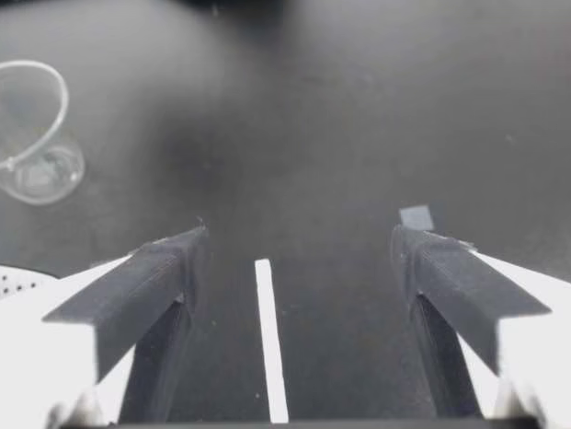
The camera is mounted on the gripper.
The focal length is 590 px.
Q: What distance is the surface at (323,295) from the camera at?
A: About 36.6 cm.
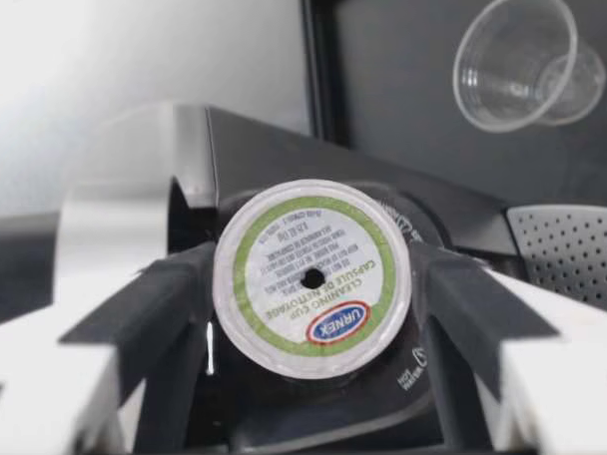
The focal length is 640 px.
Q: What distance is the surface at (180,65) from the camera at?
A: About 68.0 cm.
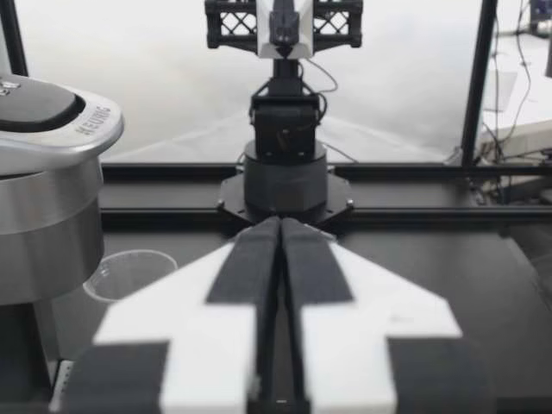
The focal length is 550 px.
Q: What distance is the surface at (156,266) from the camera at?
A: About 59.8 cm.
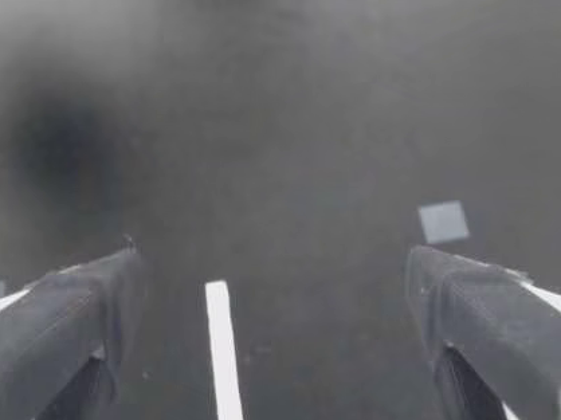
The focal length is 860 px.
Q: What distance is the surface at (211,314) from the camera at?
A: About 36.9 cm.
